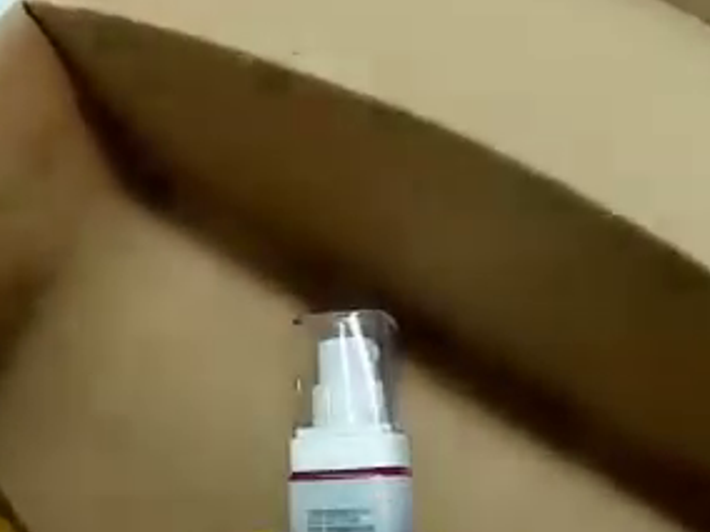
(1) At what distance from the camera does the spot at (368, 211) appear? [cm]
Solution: about 11.6 centimeters
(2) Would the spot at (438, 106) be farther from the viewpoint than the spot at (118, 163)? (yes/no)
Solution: no
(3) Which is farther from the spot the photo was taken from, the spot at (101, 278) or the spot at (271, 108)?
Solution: the spot at (101, 278)
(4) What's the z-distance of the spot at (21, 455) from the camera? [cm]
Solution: about 15.2 centimeters
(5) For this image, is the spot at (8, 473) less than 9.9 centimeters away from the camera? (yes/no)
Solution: no
